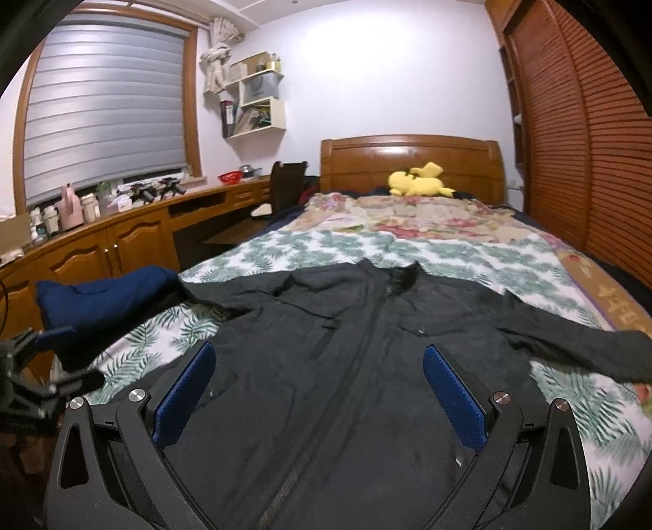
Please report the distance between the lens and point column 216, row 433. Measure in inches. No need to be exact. approx. 8 inches
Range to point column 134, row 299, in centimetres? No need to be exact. approx. 41 centimetres
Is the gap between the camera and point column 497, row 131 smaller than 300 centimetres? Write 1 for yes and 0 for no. 1
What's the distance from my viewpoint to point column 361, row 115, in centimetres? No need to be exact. approx. 174 centimetres
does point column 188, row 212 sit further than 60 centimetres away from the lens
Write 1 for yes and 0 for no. 1
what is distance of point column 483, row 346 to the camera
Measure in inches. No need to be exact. approx. 12 inches
